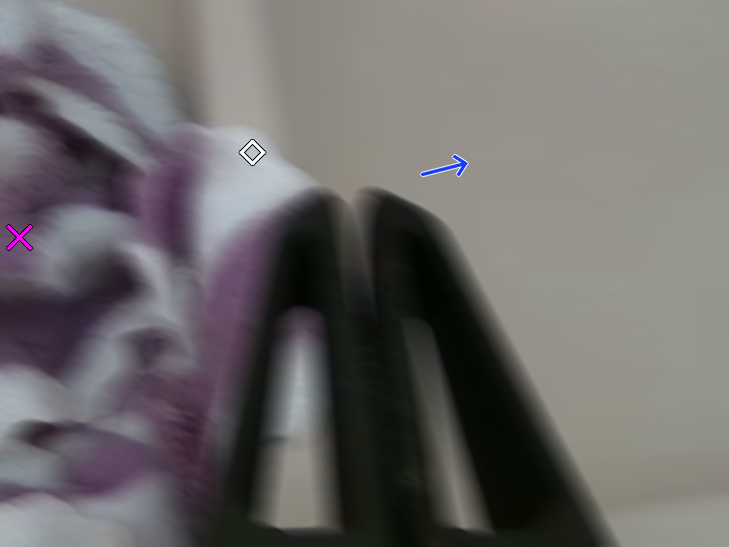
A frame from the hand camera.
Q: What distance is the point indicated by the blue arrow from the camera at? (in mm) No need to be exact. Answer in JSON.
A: {"estimate_mm": 346}
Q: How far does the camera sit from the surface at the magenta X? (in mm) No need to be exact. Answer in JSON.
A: {"estimate_mm": 172}
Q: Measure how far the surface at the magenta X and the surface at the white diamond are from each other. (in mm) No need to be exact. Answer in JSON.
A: {"estimate_mm": 44}
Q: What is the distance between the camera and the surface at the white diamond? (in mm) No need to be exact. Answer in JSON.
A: {"estimate_mm": 179}
